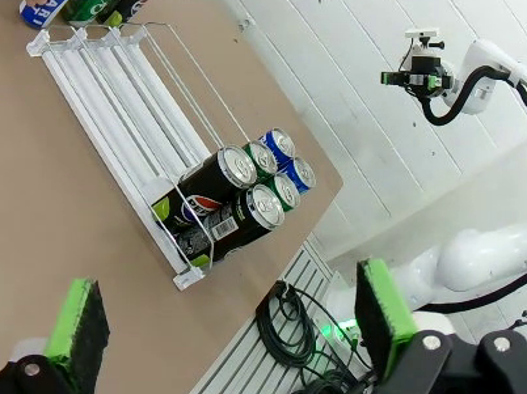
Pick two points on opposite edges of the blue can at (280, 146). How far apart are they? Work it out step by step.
Physical span ≈ 5.0 cm
Edge pixels: (269, 131), (290, 159)
Span in the image = √((290 − 269)² + (159 − 131)²) = 35 px
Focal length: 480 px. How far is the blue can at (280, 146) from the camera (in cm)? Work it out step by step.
Depth = focal length × physical span ÷ span in the image = 480 × 5.0 ÷ 35 = 68.6 cm
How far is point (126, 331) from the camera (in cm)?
46.9
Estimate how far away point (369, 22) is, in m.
2.018
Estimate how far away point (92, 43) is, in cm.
68.6
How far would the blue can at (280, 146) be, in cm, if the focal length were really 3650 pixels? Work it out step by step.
Depth = focal length × physical span ÷ span in the image = 3650 × 5.0 ÷ 35 = 521.4 cm
